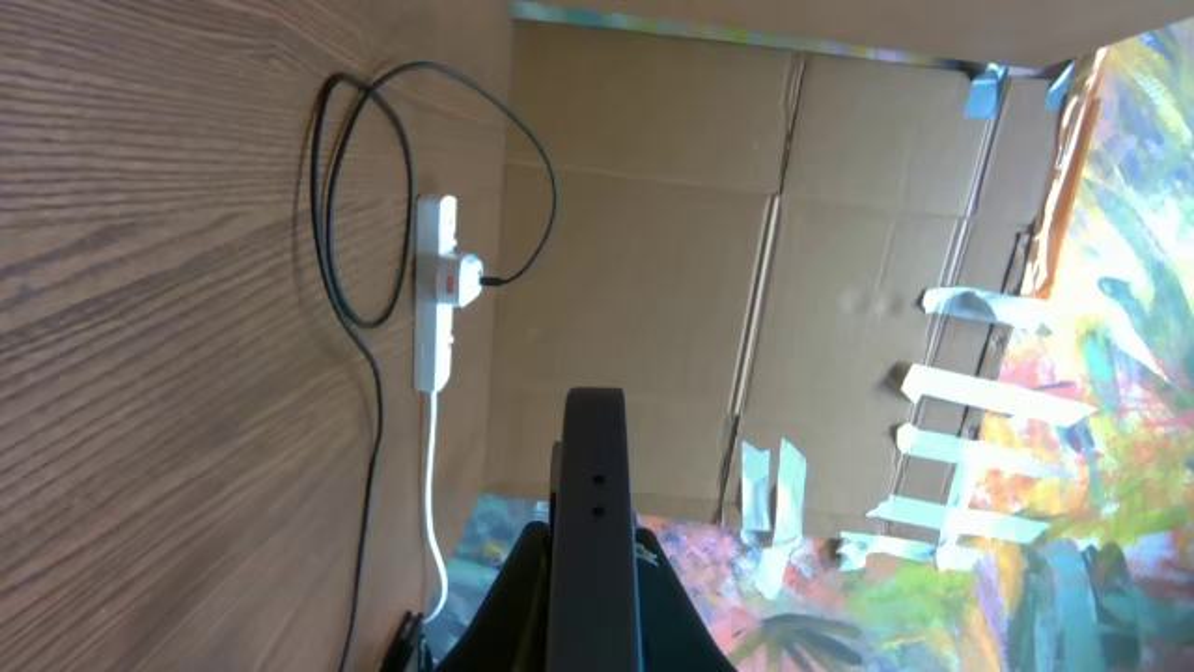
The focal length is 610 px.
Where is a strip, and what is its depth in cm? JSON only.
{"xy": [959, 389], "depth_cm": 101.7}
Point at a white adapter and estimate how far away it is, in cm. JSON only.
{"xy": [450, 271], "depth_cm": 59.3}
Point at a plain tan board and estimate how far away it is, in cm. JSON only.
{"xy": [1013, 30], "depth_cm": 70.1}
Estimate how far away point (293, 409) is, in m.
0.400
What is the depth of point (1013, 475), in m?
1.054
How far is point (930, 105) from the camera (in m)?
0.898
